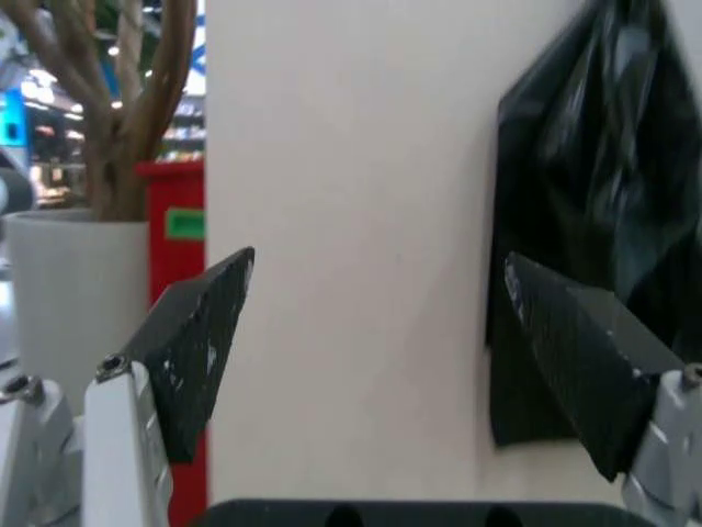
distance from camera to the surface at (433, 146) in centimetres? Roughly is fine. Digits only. 48
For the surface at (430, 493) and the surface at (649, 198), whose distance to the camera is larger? surface at (430, 493)
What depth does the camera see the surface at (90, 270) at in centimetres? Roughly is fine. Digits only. 71
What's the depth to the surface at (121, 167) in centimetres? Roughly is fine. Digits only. 84
